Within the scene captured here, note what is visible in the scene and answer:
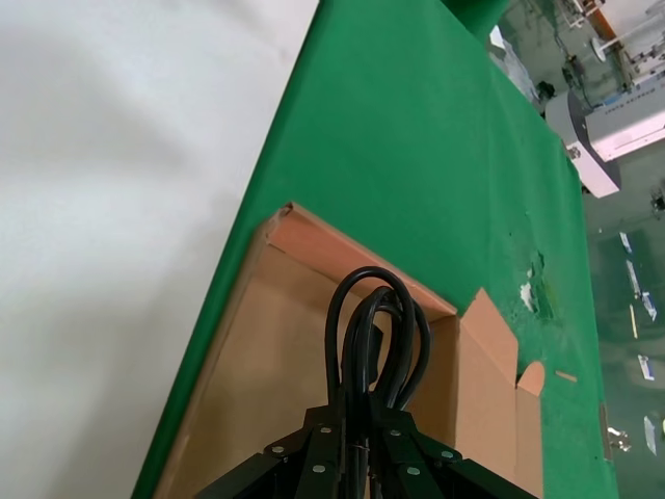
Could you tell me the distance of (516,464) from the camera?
0.413 m

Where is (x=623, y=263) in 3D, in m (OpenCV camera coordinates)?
(2.411, 0.094, 3.358)

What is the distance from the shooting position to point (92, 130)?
0.810 ft

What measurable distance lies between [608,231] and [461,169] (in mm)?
3517

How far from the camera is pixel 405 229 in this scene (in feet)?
1.371

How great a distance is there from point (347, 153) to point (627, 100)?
3029 millimetres

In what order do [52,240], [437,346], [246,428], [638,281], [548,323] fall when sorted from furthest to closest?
[638,281]
[548,323]
[437,346]
[246,428]
[52,240]

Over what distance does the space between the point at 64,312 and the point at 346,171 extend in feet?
0.840

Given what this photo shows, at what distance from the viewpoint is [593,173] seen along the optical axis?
2.649m

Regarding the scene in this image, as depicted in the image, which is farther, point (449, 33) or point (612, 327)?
point (612, 327)

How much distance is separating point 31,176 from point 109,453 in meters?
0.153

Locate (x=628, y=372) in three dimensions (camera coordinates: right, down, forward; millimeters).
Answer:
(1961, 805, 2690)

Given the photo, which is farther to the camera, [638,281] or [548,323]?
[638,281]

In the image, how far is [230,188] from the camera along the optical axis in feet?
0.977

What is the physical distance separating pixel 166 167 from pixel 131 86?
6.1 cm

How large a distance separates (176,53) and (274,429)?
0.919 ft

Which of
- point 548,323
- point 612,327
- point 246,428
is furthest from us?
point 612,327

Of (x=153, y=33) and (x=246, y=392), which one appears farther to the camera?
(x=153, y=33)

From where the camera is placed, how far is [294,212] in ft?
0.882

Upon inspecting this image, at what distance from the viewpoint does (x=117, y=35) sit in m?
0.277

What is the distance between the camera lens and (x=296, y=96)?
37.2 centimetres

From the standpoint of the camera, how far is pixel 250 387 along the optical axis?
0.869 feet

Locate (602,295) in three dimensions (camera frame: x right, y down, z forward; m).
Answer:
(1.877, 0.305, 2.830)
